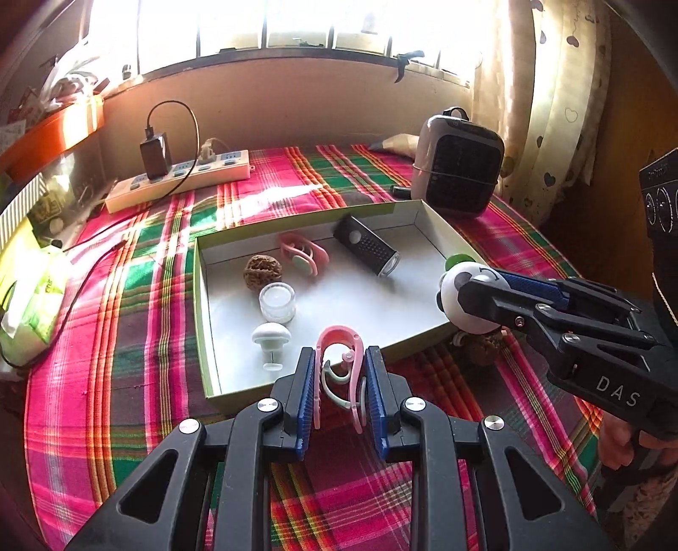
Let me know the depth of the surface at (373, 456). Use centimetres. The depth is 13.6 centimetres.
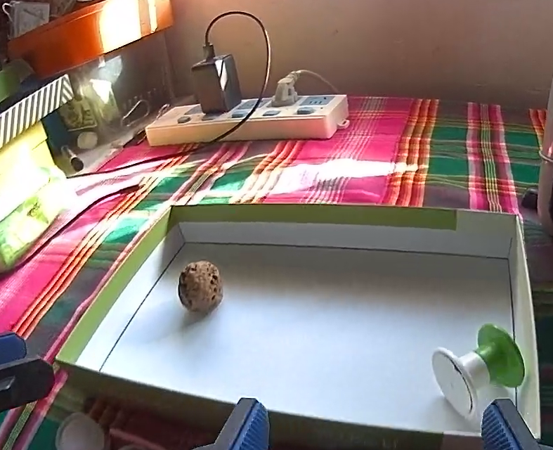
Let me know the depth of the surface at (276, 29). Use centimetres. The depth is 61.4 centimetres.
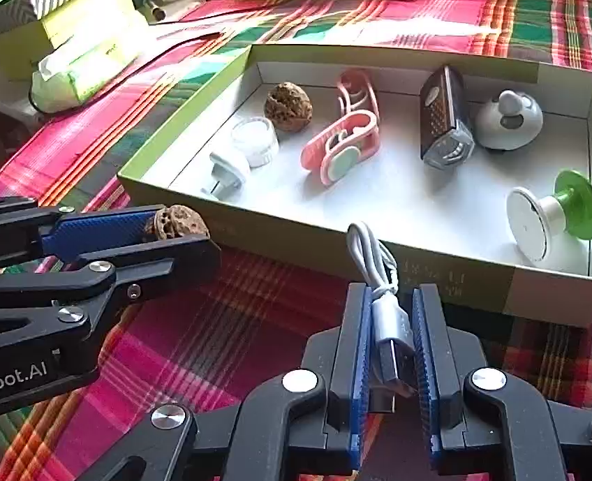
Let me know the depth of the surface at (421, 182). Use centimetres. The depth is 21.2 centimetres.
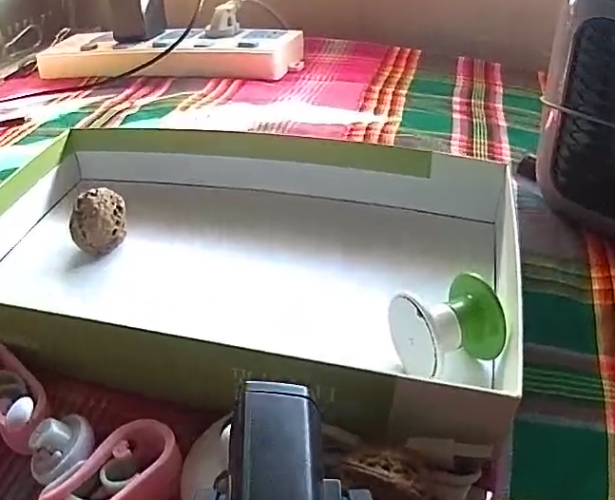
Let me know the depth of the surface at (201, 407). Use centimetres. The depth is 19.2 centimetres.
